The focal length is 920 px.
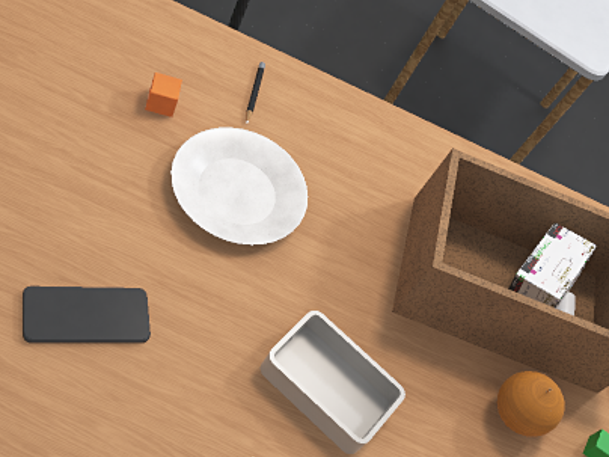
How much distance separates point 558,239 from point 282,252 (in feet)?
1.219

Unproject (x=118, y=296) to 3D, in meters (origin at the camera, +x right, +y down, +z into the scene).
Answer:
(-0.221, 0.081, 1.076)

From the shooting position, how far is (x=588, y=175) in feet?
8.984

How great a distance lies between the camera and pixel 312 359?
1126 mm

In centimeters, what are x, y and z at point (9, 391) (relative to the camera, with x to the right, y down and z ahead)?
(-32.1, 17.8, 97.9)

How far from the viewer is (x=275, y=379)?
1.083m

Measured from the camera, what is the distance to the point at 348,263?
1.228 metres

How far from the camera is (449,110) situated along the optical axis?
2693 millimetres

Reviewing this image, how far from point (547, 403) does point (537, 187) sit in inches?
11.56

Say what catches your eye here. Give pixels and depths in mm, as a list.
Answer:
- box [552, 266]: 1215 mm
- tray [332, 382]: 1118 mm
- phone [85, 315]: 1048 mm
- cube [163, 94]: 1227 mm

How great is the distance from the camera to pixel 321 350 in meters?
1.137

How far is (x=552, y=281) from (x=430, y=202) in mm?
185

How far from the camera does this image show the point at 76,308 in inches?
41.32

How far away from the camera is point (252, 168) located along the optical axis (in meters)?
1.255
